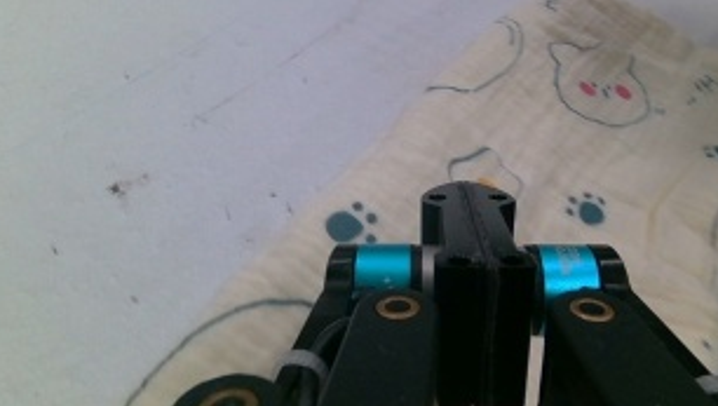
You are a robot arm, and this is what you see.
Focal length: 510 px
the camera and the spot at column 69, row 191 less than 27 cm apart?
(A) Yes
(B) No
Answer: (A)
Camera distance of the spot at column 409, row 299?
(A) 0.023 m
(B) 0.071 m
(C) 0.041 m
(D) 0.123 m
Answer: (B)
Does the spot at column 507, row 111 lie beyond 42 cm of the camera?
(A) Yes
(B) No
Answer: (B)
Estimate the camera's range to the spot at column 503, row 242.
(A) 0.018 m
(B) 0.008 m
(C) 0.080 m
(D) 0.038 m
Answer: (C)
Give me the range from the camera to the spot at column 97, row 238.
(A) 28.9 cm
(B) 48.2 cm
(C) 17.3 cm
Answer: (C)
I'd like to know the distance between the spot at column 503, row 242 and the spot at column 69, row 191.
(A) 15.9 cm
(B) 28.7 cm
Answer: (A)
